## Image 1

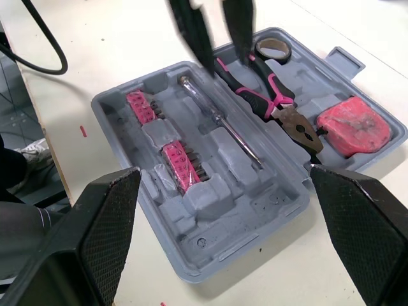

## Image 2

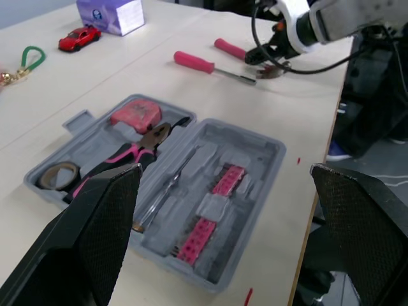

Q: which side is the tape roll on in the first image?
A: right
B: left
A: A
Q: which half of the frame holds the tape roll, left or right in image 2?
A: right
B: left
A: B
